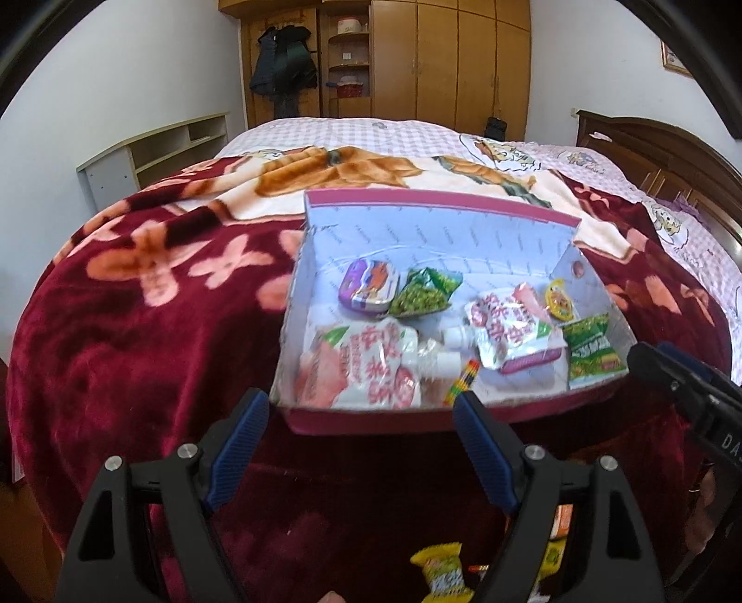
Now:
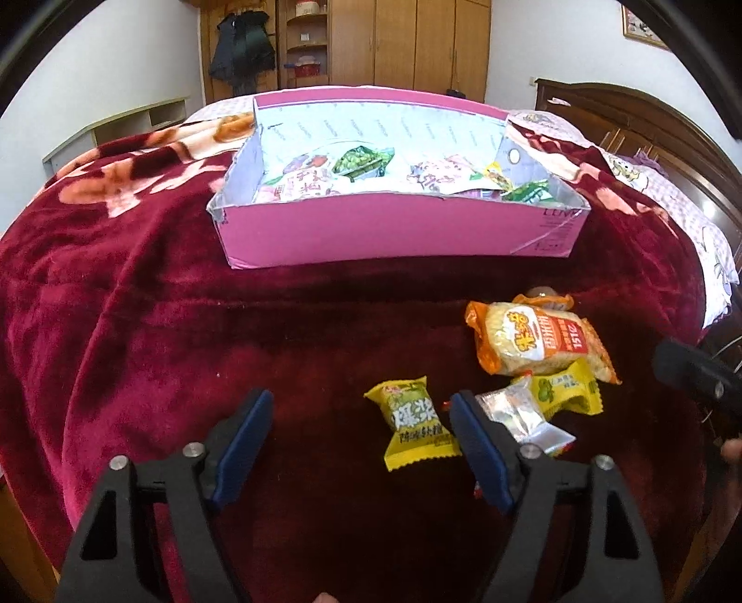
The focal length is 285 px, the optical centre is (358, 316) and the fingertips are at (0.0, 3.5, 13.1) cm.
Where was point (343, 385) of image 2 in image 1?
[394, 547]
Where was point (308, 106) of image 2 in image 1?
[369, 208]
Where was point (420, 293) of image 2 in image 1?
[471, 471]
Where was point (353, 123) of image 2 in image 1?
[417, 229]
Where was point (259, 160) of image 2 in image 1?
[312, 267]
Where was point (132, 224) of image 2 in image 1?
[175, 335]
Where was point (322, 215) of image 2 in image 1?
[391, 424]
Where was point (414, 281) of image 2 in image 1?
[468, 459]
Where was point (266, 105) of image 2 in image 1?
[320, 204]
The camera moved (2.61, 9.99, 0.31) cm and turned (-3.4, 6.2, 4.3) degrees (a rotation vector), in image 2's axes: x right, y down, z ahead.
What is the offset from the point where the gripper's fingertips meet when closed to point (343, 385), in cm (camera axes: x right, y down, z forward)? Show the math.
Match in image 1: (394, 547)
Lens distortion: too large to triangulate
Estimated depth ≈ 13.7 cm
Right of the camera = (x − centre x) × depth / focal length = (343 − 358) × 13.7 / 285 = -0.7 cm
Down from the camera = (y − centre y) × depth / focal length = (385 − 316) × 13.7 / 285 = 3.3 cm
From the fingertips = (right, down, depth) − fingertips = (-0.7, 3.3, 13.7) − (0.0, 3.5, 13.1) = (-0.7, -0.2, 0.6) cm
Between the fingers? maybe
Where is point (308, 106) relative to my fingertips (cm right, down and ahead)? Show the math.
Match in image 1: (369, 208)
Lens distortion: too large to triangulate
Estimated depth ≈ 21.8 cm
Right of the camera ≈ -4.9 cm
Down from the camera ≈ -20.4 cm
From the fingertips = (right, down, depth) − fingertips = (-4.9, -20.4, 21.8) − (0.0, 3.5, 13.1) = (-4.9, -23.9, 8.7) cm
Between the fingers? no
